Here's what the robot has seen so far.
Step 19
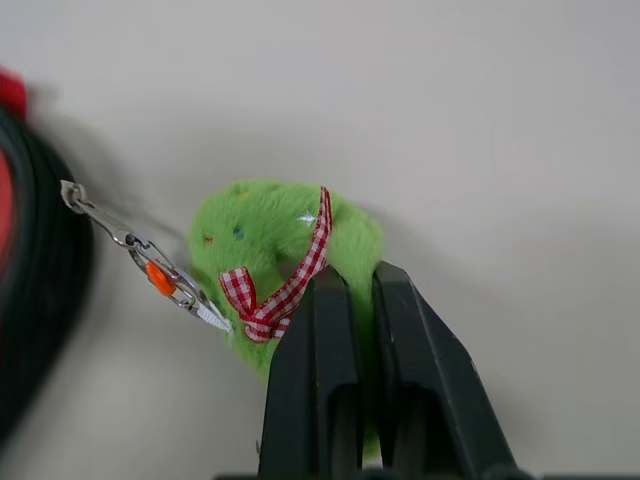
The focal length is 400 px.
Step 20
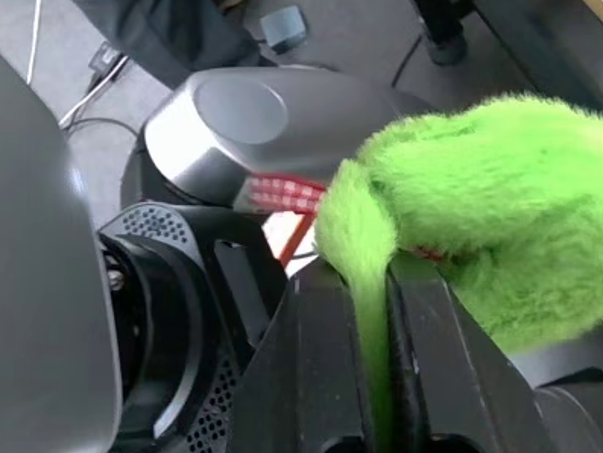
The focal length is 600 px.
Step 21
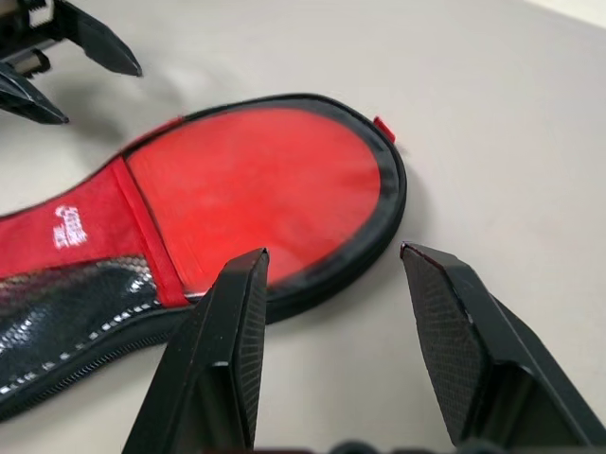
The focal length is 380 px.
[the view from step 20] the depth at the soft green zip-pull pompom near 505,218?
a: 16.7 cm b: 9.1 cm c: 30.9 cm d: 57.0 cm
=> b
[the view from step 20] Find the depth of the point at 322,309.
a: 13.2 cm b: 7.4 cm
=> b
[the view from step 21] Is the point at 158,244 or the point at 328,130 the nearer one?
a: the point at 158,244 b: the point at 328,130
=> a
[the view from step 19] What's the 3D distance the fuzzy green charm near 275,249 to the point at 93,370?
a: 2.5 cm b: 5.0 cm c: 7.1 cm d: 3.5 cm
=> c
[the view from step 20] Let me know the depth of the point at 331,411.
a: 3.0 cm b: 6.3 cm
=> b
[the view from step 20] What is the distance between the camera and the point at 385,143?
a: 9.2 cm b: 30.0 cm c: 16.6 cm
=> a
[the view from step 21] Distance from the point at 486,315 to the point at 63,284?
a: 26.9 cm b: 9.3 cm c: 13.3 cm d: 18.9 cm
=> d
